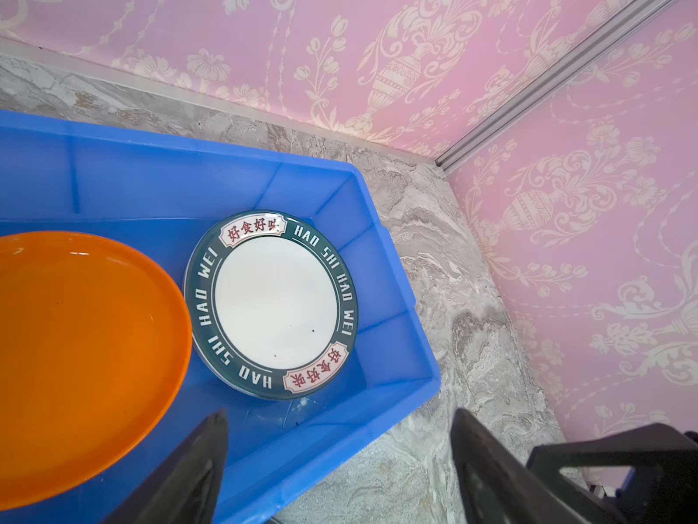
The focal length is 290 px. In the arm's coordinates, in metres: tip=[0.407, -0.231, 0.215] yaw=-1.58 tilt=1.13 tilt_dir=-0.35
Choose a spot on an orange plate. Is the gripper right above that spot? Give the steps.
Orange plate: at (46, 358)
Where the gripper would land: (190, 442)
Gap right in the picture ≈ -0.100 m
Gap up in the picture ≈ 0.041 m
Picture right, in the arm's axes = (cos(yaw), sin(yaw)) = (cos(-1.58), sin(-1.58)) = (-0.009, -1.000)
Picture up, in the arm's axes = (-sin(yaw), cos(yaw)) = (1.000, -0.009)
Move = gap right × picture right + gap up × picture up = -0.100 × (-0.009, -1.000) + 0.041 × (1.000, -0.009) = (0.042, 0.100) m
Target = tip + move = (0.407, -0.231) + (0.042, 0.100) = (0.449, -0.131) m
Length of the move = √(0.042² + 0.100²) = 0.108 m
Lined up (within 0.02 m)? 0.108 ≥ 0.02, so no
